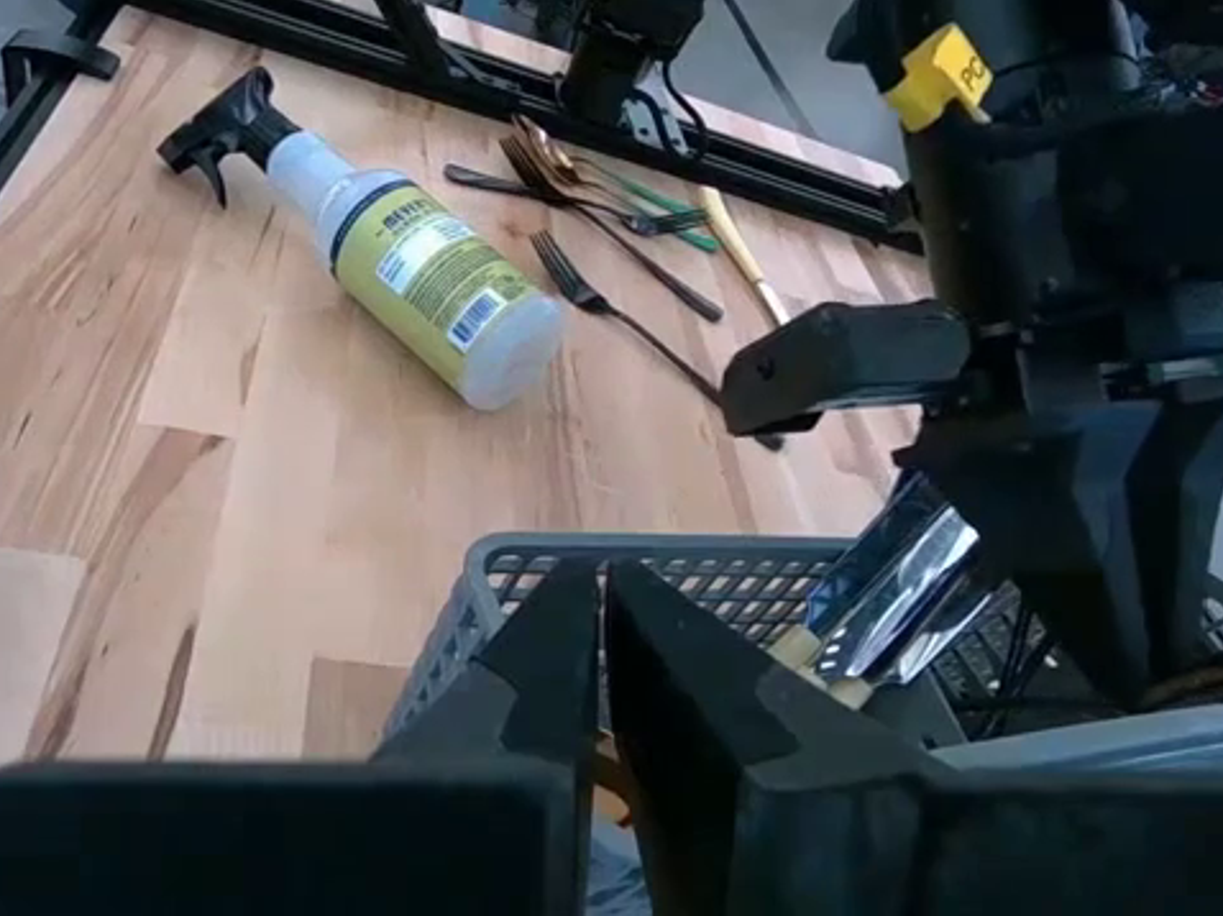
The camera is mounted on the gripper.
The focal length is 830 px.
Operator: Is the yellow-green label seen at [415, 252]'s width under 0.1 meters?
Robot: yes
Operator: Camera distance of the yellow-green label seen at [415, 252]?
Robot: 41.0 centimeters
